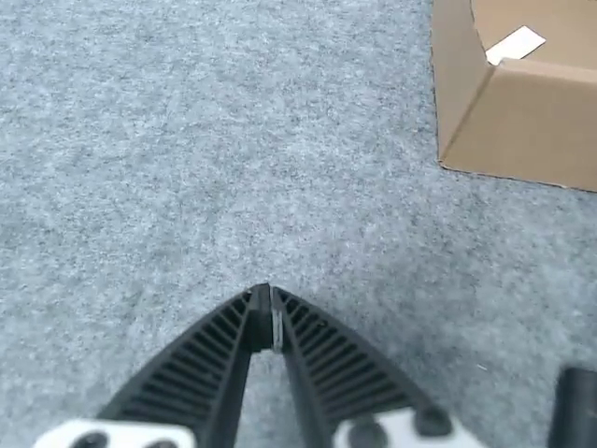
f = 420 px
What's the range from the camera to the surface at <488, 323>, in cm? Return JSON. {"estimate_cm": 18.5}
Give the depth of the surface at <32, 61> relative to the camera. In cm, please. Return JSON. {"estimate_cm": 24.8}
Estimate the distance from the camera to the surface at <330, 144>. In cm, please. Return JSON. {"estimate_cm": 23.0}
What's the range from the camera to the surface at <163, 247>, in cm? Return JSON. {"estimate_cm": 19.2}
Verify: the surface at <372, 221> has smaller depth from the camera than the surface at <271, 61>. Return JSON. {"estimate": true}
What distance is the surface at <404, 219> from the camera at, in cm? Return JSON. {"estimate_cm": 20.9}
What distance is there between the surface at <404, 219> and the surface at <488, 323>, in cm? Return JSON. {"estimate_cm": 6.0}
